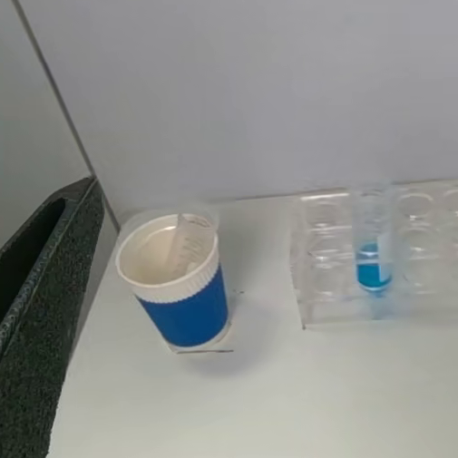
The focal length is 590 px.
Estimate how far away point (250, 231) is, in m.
0.600
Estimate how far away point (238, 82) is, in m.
0.542
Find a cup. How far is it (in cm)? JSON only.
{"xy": [182, 299], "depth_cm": 43.7}
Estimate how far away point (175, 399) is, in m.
0.458
